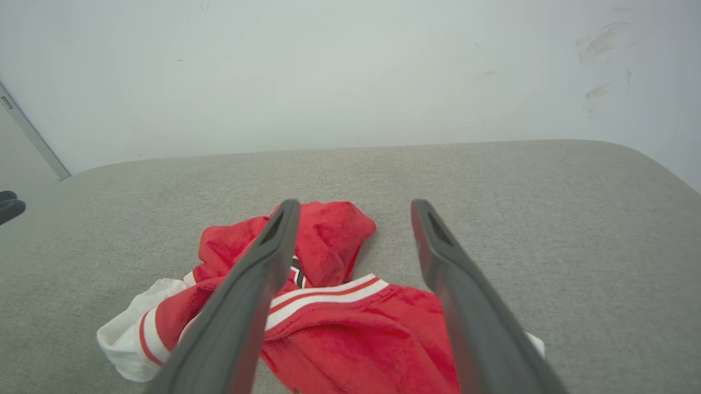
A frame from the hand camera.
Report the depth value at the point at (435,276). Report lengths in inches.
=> 3.3 inches
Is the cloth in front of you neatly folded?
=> No, it is lying in a crumpled heap.
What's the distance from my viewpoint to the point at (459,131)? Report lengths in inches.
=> 24.2 inches
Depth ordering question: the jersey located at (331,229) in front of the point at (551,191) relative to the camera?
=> Yep
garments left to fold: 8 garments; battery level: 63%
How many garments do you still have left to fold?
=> I have 8 garments left to fold.
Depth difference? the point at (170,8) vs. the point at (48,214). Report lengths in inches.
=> 4.2 inches
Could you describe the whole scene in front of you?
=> A crumpled red garment with white parts and striped trim lies on a plain grey surface, between the two dark fingers of my gripper. Behind the surface is a pale wall with a few faint brownish scuff marks at the upper right.
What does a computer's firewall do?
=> A firewall monitors network traffic and blocks connections that its rules don't allow.
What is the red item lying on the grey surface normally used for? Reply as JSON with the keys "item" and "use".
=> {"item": "red garment", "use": "being worn as clothing"}
